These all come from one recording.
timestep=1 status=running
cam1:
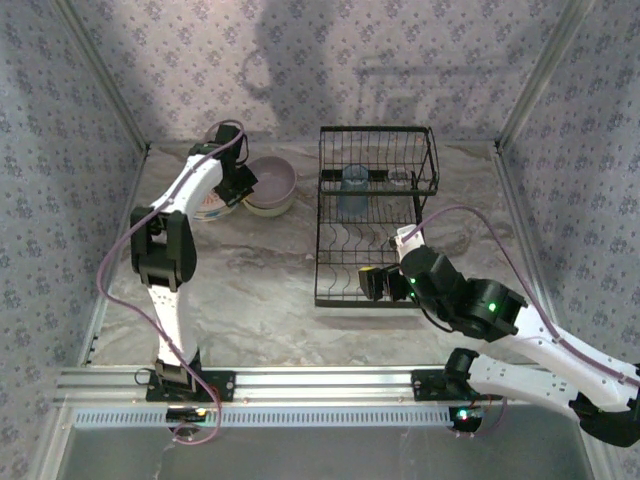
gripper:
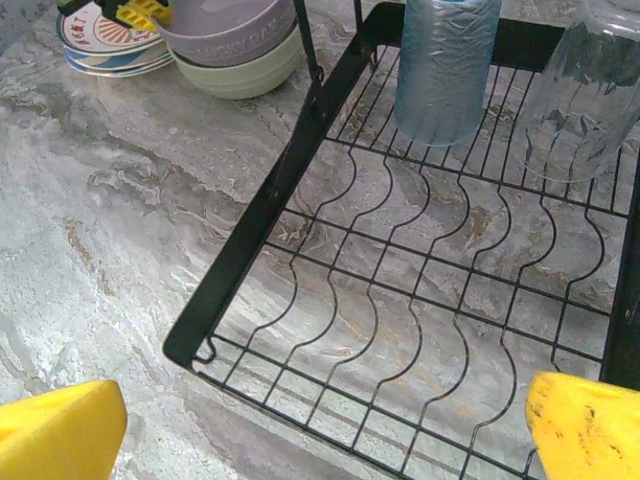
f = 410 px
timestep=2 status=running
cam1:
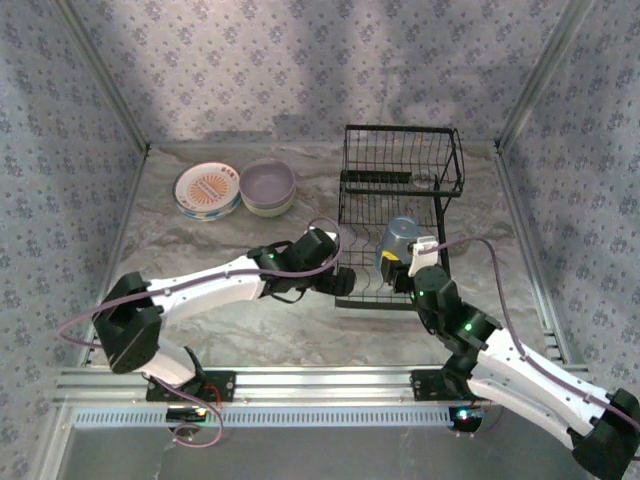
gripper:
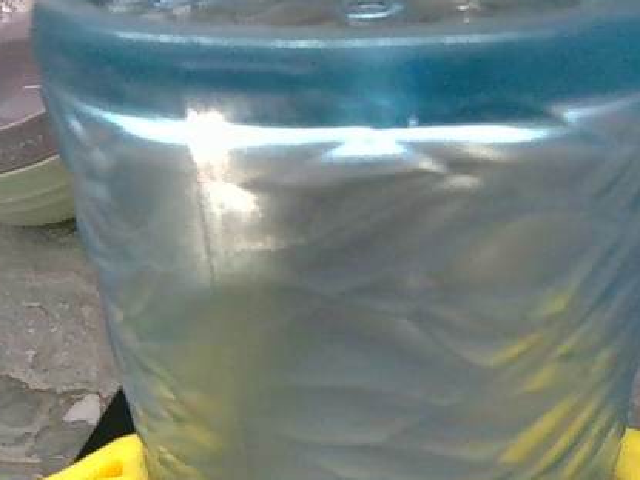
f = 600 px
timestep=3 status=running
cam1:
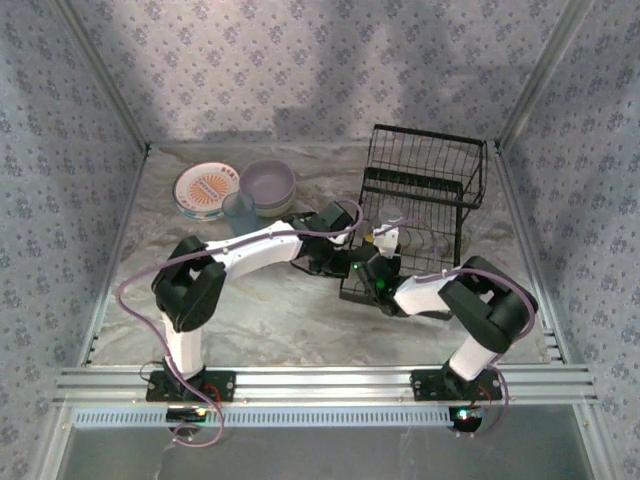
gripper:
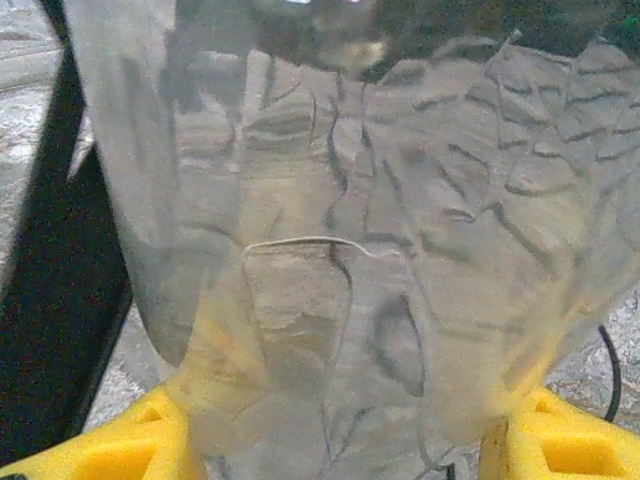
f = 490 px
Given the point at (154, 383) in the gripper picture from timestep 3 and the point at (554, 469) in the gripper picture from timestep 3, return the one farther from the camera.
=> the point at (154, 383) in the gripper picture from timestep 3
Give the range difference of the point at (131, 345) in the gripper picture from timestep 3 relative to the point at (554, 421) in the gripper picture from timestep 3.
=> 107 millimeters
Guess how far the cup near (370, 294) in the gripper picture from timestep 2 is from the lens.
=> 58 millimeters
